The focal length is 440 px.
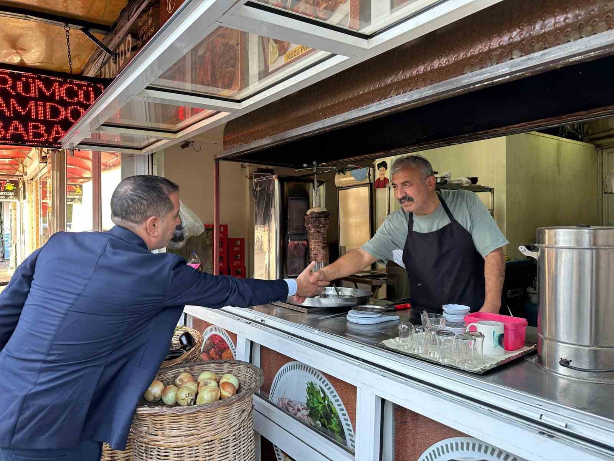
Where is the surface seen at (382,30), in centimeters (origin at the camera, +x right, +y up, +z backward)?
(26, 67, -148)

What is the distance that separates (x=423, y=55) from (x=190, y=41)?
0.84m

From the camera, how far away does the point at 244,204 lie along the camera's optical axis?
24.2 feet

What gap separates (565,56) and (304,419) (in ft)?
5.79

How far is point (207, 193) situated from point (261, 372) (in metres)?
5.07

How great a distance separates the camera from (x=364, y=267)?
2865 mm

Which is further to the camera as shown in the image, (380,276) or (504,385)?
(380,276)

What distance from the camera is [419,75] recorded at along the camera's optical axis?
5.37ft

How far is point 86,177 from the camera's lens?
273 inches

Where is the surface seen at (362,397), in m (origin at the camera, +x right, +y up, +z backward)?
(0.21, -0.63, -1.66)

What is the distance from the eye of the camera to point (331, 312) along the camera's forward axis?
7.98 ft

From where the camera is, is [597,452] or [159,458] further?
[159,458]

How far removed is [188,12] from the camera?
1300 mm

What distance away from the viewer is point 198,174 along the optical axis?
654 centimetres

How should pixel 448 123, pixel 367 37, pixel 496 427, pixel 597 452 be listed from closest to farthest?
pixel 597 452 → pixel 496 427 → pixel 367 37 → pixel 448 123

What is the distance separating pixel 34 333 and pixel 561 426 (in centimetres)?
168

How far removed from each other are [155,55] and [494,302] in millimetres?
1894

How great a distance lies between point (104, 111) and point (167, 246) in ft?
10.2

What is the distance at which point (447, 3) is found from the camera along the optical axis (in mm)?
1291

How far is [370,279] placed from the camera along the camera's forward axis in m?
5.05

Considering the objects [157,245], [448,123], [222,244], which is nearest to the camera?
[157,245]

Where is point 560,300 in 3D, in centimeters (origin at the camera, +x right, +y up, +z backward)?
(78, -21, -134)

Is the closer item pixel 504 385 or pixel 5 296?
pixel 504 385
